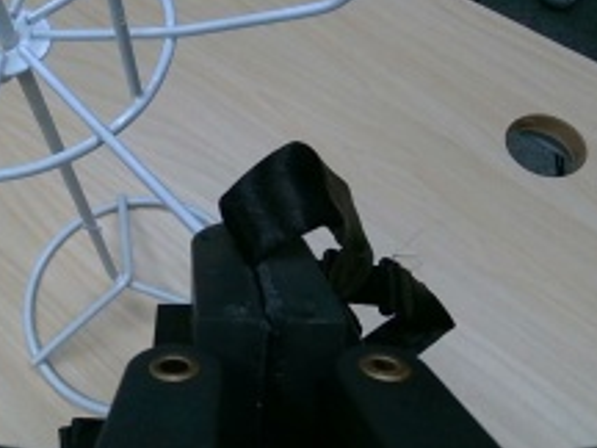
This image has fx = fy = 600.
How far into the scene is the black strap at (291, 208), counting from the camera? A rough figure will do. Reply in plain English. I'd estimate 0.10 m.
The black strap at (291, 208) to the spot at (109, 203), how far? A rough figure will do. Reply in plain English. Just about 0.30 m.
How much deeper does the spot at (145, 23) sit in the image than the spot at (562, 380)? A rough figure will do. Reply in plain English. Just about 0.10 m.
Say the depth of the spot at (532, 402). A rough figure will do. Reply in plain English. Maybe 0.34 m.
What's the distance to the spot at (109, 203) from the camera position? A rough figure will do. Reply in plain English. It's 0.37 m away.
